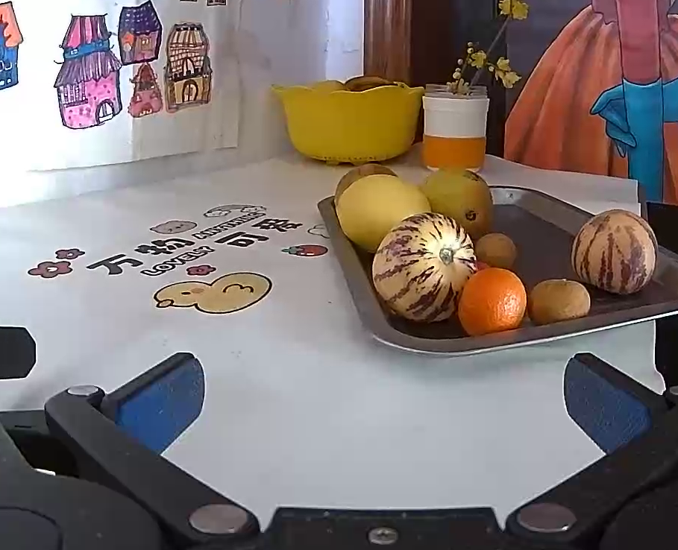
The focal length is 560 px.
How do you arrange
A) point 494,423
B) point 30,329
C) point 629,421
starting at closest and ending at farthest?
1. point 629,421
2. point 494,423
3. point 30,329

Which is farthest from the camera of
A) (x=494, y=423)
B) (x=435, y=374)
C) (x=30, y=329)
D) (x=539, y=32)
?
(x=539, y=32)

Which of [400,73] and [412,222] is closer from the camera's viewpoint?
[412,222]

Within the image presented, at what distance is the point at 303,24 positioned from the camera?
0.766 m

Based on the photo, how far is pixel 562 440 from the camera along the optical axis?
0.180 m

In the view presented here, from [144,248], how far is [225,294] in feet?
0.368

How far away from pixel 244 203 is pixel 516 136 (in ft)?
2.016

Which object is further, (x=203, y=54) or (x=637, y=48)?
(x=637, y=48)

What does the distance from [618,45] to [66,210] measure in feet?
2.848

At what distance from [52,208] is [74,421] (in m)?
0.437

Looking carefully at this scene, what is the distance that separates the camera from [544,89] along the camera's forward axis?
2.922 feet

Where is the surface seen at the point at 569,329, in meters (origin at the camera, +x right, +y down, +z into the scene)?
(0.098, 0.025, 0.224)

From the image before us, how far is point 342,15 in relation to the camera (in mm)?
800

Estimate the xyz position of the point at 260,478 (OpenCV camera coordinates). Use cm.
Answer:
(-2.5, 6.5, 16.8)

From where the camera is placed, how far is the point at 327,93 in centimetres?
63.1

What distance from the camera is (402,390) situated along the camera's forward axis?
21.5cm

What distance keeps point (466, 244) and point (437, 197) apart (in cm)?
11.2

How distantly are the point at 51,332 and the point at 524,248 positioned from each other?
0.980 feet

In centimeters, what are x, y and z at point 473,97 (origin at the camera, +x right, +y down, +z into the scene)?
(15.8, -20.9, 62.2)

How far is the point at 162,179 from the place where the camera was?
1.927 feet

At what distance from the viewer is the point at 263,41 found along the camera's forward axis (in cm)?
69.6

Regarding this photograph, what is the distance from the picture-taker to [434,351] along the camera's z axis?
0.220 meters

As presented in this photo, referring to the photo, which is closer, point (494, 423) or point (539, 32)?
point (494, 423)
